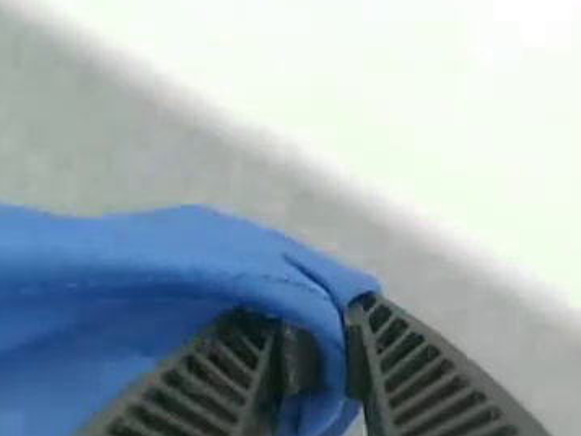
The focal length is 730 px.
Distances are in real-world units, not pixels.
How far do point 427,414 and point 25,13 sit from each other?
499mm

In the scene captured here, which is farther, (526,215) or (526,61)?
(526,215)

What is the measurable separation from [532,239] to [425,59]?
0.596ft

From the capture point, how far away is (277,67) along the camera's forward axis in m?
0.540

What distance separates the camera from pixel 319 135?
0.566 meters

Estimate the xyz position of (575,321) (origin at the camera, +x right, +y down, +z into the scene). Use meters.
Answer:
(0.248, 0.091, 0.623)

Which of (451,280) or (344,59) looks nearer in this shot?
(344,59)

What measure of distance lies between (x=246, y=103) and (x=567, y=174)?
0.254 meters

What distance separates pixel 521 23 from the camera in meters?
0.496

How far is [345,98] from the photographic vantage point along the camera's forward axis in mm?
546

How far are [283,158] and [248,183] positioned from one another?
4.0cm

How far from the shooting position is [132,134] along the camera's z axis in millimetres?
521

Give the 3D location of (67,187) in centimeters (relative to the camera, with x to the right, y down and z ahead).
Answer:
(-13.7, -1.9, 47.8)

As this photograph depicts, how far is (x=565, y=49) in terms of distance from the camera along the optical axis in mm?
500

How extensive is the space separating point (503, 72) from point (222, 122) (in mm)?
214

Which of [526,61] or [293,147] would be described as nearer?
[526,61]

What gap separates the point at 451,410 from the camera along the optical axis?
9.8 cm

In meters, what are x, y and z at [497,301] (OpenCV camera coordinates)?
(0.174, 0.071, 0.607)

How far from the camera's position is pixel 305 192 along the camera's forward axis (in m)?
0.571

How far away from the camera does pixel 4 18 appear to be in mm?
517

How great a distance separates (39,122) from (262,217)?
159 mm
